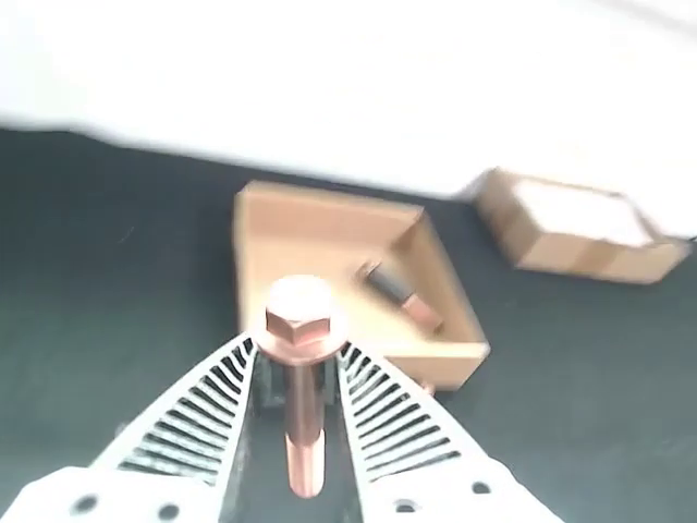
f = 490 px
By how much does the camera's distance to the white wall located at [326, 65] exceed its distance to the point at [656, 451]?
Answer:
Approximately 88 mm
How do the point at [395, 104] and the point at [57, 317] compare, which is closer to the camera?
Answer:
The point at [57, 317]
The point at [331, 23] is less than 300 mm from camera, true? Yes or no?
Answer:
No
